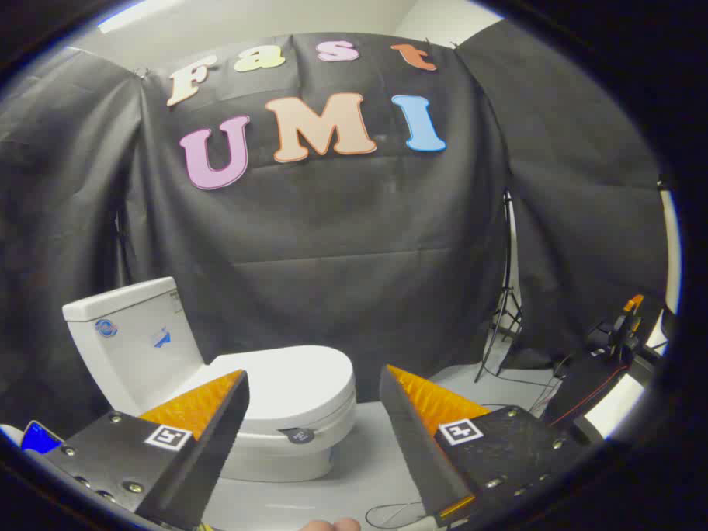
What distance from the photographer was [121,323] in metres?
0.36

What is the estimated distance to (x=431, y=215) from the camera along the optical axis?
0.86 meters

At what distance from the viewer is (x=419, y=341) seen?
923mm

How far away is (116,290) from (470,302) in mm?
1163

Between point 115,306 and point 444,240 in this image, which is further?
point 444,240

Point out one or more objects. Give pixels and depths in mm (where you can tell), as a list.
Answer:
- white toilet (283,386)
- pale floor (355,469)
- light stand (505,298): 1014 mm

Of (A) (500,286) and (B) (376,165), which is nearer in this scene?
(B) (376,165)

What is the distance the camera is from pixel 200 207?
0.81m

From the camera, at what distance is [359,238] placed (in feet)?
2.83

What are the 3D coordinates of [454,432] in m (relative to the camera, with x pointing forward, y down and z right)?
(0.068, 0.068, 0.040)

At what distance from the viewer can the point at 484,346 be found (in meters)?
1.08

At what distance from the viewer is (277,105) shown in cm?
74.6

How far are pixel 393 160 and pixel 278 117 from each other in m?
0.46

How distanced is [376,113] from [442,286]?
2.553ft

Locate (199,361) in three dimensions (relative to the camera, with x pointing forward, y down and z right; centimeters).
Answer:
(64.5, 35.1, -48.2)

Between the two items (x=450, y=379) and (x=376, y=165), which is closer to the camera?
(x=376, y=165)

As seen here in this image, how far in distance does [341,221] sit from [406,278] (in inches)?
12.36

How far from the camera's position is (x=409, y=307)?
89.2cm
